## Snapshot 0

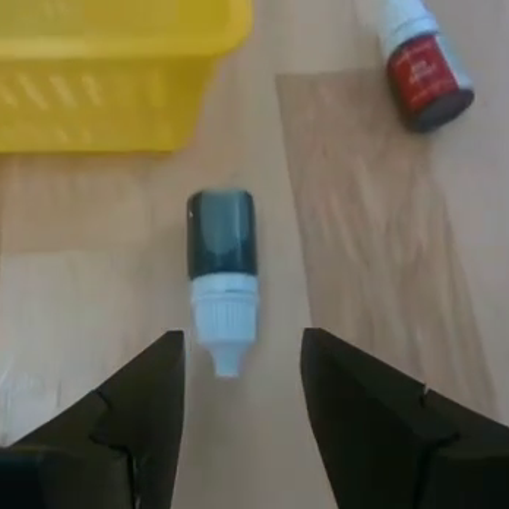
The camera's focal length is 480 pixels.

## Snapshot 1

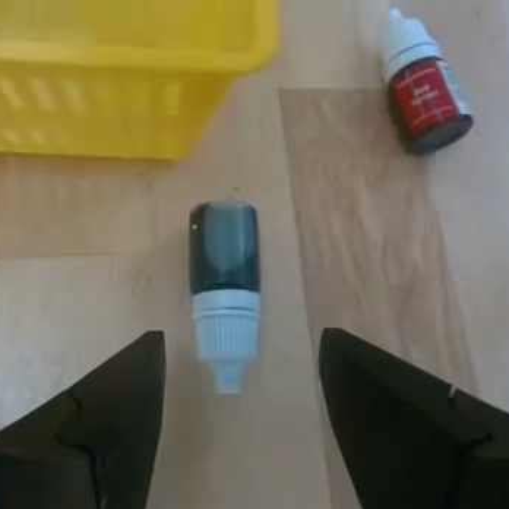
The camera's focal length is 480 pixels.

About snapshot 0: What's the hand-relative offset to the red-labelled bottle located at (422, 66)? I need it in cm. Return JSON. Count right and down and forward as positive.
{"right_cm": 5.4, "down_cm": -6.4, "forward_cm": 5.5}
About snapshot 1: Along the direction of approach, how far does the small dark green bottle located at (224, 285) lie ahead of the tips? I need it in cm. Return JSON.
{"estimate_cm": 1.4}
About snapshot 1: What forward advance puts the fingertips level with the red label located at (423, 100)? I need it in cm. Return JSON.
{"estimate_cm": 5.4}
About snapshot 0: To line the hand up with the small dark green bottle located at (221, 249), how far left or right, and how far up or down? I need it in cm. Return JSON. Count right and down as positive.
{"right_cm": -0.6, "down_cm": -1.8}
